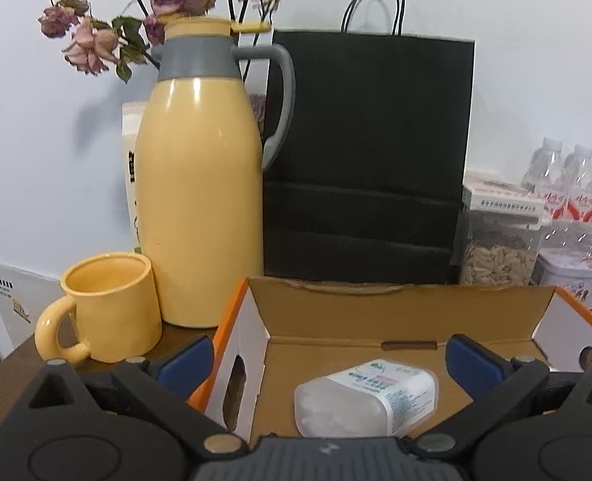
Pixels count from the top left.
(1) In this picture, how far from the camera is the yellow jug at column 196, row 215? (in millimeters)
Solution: 329 millimeters
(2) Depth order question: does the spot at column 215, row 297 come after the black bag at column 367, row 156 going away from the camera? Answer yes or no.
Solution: No
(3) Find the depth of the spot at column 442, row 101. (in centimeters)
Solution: 37.4 centimeters
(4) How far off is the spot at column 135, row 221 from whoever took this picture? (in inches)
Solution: 17.3 inches
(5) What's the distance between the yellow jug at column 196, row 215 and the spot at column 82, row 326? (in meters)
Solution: 0.151 meters
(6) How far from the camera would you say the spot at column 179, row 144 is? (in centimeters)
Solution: 30.9 centimeters
